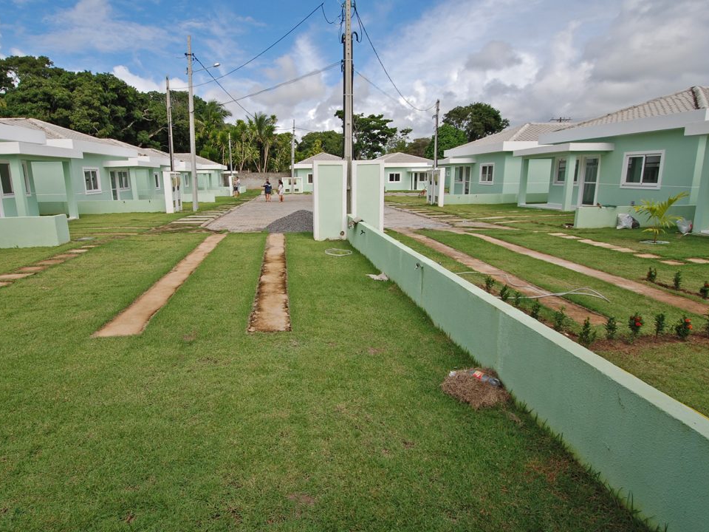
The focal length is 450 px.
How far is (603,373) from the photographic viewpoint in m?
2.53

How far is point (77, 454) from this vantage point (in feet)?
9.28

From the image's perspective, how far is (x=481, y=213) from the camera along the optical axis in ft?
63.8

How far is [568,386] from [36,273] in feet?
28.4

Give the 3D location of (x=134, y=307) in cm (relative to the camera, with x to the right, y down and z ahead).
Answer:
(-298, 56, 597)

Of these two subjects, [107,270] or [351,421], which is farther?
[107,270]

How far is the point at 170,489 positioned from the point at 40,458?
961 millimetres

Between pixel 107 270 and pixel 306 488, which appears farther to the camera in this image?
pixel 107 270

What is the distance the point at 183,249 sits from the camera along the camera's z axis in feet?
34.9

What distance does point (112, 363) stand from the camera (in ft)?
13.7

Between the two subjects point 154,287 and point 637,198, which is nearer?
point 154,287

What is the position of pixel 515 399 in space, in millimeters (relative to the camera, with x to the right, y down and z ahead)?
(1213, 1005, 3469)

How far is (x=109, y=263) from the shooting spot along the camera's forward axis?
8.83m

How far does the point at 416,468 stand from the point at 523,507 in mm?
623

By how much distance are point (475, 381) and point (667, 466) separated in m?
1.58

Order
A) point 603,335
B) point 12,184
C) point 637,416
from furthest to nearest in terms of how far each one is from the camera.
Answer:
1. point 12,184
2. point 603,335
3. point 637,416

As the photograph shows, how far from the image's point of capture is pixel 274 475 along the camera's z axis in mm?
2694

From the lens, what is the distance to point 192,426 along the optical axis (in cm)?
317

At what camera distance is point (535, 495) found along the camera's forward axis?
8.36 ft

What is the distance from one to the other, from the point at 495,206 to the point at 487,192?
151 inches

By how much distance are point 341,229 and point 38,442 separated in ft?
30.8

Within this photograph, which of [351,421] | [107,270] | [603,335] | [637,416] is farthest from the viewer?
[107,270]

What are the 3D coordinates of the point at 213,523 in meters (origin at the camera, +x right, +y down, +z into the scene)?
(-0.74, 1.34, 2.32)
